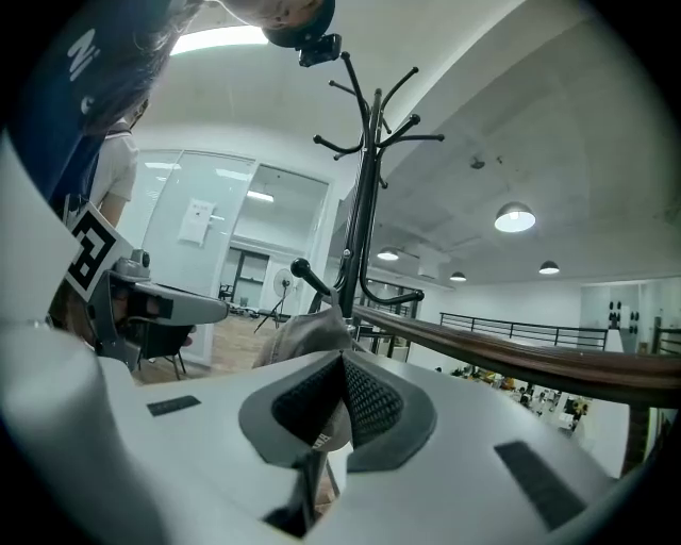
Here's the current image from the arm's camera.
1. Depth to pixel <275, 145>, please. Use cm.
Approximately 164 centimetres
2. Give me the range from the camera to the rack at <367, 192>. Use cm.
Approximately 30 centimetres
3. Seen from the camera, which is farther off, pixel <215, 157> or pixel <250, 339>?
Pixel <250, 339>
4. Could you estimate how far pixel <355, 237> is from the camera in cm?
Approximately 28 centimetres
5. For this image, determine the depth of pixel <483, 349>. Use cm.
Approximately 28 centimetres
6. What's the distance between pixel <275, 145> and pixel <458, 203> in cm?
Approximately 352 centimetres
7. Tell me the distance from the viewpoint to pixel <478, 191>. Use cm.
Approximately 233 centimetres
